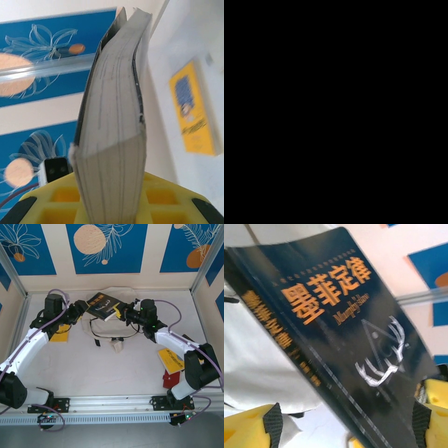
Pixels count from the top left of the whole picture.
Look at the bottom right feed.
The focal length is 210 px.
From the wrist camera view, how far is the black book seen at 333,321 from the fingertips?

3 in

Find the distance between the backpack seen at 238,343 and the camera.
A. 6 in B. 12 in

B

Operator question: is the backpack seen at 238,343 to the gripper's left in this view?
A. Yes B. No

A

